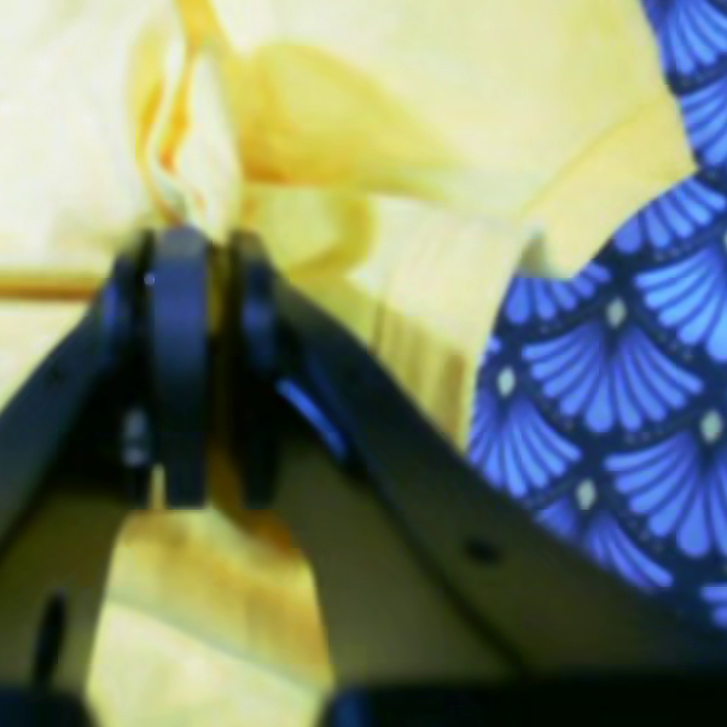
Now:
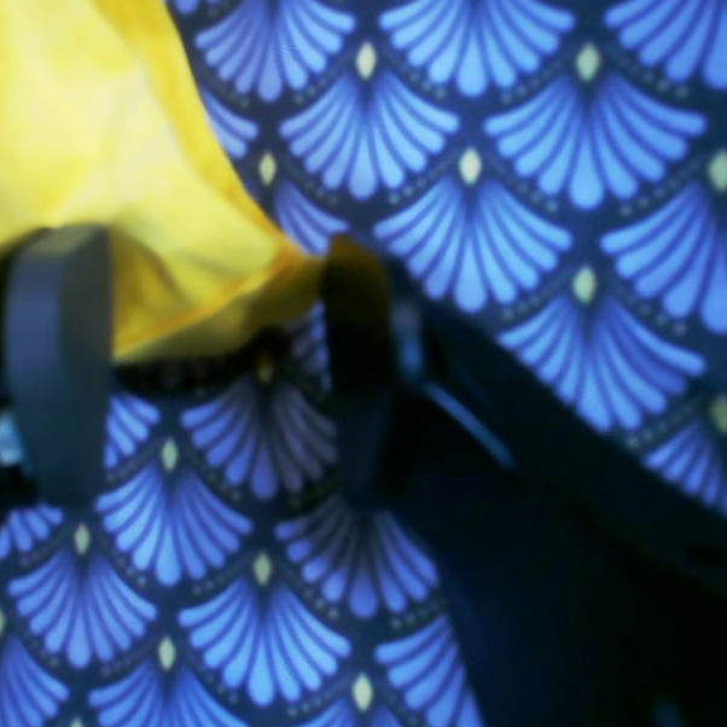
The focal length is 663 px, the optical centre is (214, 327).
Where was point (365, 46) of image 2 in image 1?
[702, 405]
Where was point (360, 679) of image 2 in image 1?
out of view
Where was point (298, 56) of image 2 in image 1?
[631, 396]
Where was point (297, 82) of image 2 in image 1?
[627, 422]
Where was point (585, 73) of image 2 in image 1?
out of view
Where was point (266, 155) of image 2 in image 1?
[587, 485]
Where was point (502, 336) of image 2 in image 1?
out of view
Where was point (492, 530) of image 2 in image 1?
on the gripper
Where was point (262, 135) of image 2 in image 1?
[585, 465]
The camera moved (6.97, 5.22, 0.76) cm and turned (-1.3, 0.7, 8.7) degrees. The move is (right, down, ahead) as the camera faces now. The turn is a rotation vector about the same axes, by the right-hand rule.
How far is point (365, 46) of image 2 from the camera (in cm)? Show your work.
Match in image 1: (702, 405)
Lens distortion: small
Corrected for the turn = (702, 405) rotated by (1.3, -0.7, -8.7) degrees = (694, 316)
Parallax in x = 694 - 365 = 329 px
Pixels from centre = 694 - 214 = 480 px
Depth = (focal length · move right - pixels from centre · move ahead) / parallax = (663 · 6.97 - 480 · 0.76) / 329 = (4621.11 - 364.8) / 329 = 4256.31 / 329 = 12.9 cm
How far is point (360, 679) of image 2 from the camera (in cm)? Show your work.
Match in image 1: out of view, so can't triangulate
Depth by eye ≈ 12.7 cm
